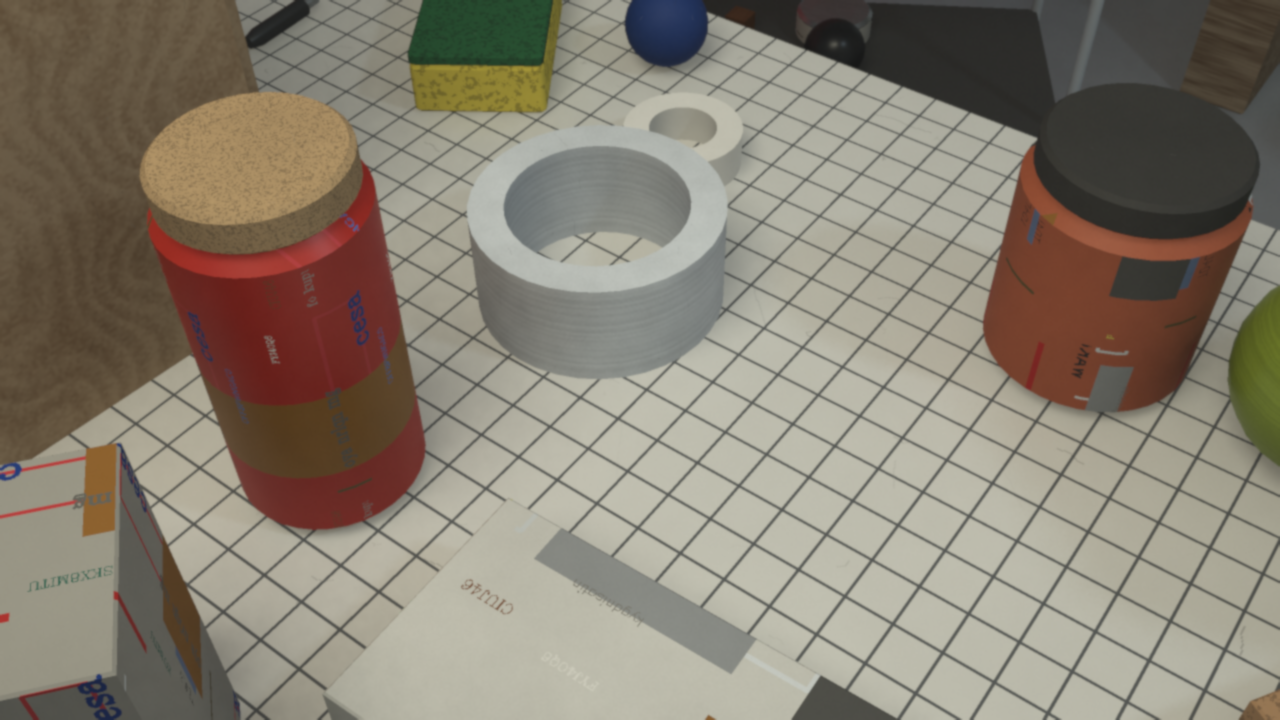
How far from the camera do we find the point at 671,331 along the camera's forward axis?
52.5 centimetres

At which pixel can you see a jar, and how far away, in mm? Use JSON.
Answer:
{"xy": [288, 304], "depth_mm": 395}

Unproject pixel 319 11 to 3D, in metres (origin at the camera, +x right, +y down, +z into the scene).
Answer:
(-0.176, -0.192, 0.725)

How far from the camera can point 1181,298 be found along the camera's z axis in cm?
46.7

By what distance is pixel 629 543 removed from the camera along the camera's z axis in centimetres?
47.5

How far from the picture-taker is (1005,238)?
19.88 inches

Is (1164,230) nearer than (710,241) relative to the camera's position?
Yes

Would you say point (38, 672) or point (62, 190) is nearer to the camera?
point (38, 672)

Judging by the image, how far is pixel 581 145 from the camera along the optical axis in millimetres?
560

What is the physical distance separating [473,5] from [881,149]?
0.217 m

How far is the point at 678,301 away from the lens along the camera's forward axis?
0.515 m

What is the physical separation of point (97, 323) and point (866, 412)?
0.297 m

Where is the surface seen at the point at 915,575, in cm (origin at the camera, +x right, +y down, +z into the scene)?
(9.7, 7.6, 46.4)

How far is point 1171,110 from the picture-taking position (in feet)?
1.568

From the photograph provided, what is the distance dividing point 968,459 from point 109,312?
0.331 metres

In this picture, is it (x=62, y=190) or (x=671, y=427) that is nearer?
(x=62, y=190)

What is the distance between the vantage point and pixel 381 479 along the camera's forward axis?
0.468 metres

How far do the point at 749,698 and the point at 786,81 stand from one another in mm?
377
